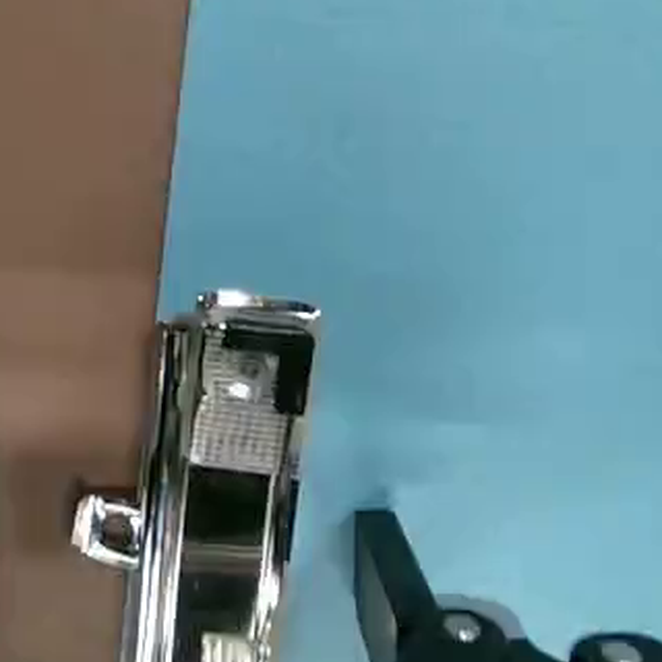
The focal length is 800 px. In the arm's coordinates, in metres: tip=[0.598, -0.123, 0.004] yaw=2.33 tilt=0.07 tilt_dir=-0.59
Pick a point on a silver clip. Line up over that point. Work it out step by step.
Silver clip: pixel (226, 483)
Going straight down, the gripper lands at: (180, 530)
Offset right in the picture ≈ 0.010 m
Offset up in the picture ≈ 0.015 m
Picture right, in the arm's axes = (cos(yaw), sin(yaw)) = (cos(2.33), sin(2.33)) = (-0.688, 0.725)
Picture up, in the arm's axes = (-sin(yaw), cos(yaw)) = (-0.725, -0.688)
Move = offset right × picture right + offset up × picture up = 0.010 × (-0.688, 0.725) + 0.015 × (-0.725, -0.688) = (-0.018, -0.003) m
Goal = tip + move = (0.598, -0.123) + (-0.018, -0.003) = (0.580, -0.126) m
Distance to move = √((-0.018)² + (-0.003)²) = 0.018 m
Lined up before moving (within 0.02 m)? 0.018 < 0.02, so yes
